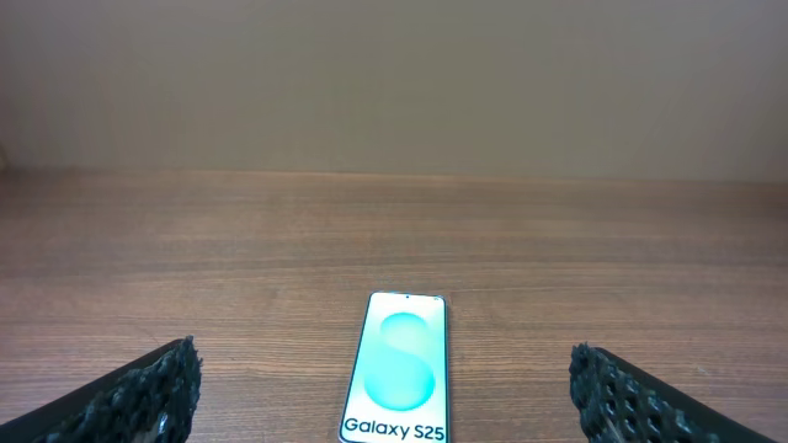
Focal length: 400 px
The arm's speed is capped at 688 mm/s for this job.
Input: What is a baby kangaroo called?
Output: A joey
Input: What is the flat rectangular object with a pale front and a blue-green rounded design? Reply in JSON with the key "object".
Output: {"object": "phone"}
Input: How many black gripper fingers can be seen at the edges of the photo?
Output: Two
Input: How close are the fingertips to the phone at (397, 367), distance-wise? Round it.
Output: Something like 0.20m.
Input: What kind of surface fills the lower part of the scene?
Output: A brown wood-grain surface
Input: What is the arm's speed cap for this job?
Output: 688 mm/s
